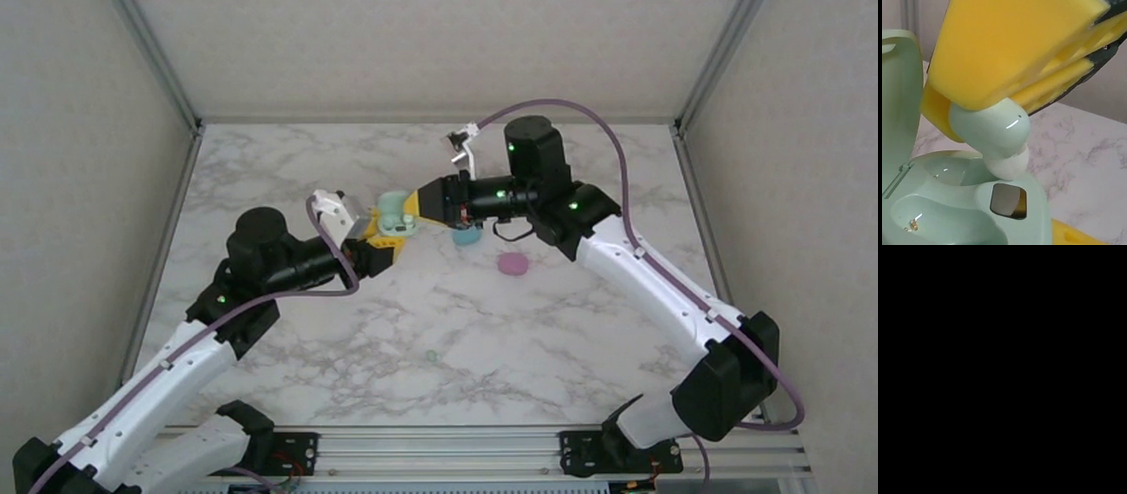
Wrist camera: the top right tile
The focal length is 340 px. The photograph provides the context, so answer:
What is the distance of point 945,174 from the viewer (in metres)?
0.10

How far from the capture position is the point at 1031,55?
0.07 m

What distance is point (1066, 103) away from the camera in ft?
2.73

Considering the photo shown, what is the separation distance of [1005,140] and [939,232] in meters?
0.03

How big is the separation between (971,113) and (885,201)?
0.03 metres

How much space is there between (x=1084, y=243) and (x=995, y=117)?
0.04m

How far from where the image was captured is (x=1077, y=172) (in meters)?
0.58

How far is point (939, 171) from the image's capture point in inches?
3.86

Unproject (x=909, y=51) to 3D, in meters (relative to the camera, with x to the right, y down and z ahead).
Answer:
(-0.025, -0.019, 0.090)

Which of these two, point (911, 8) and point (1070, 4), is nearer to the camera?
point (1070, 4)

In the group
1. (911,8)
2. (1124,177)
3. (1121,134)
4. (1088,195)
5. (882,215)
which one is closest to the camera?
(882,215)

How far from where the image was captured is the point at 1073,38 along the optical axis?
7.6 cm

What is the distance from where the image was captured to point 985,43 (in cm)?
7.3

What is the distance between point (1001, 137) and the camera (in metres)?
0.08

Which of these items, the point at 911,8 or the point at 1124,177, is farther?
the point at 911,8

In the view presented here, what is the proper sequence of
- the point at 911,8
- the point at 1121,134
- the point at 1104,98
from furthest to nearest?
1. the point at 911,8
2. the point at 1104,98
3. the point at 1121,134

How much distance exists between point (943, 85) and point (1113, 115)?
77.1cm

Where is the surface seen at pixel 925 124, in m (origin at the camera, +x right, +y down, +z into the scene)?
(-0.150, 0.004, 0.637)

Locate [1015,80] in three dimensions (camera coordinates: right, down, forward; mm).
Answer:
(2, -9, 76)

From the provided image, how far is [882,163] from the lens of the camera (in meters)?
0.09

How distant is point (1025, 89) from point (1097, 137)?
0.61 meters

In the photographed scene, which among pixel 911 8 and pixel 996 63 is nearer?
pixel 996 63

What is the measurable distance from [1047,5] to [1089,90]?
74.8cm
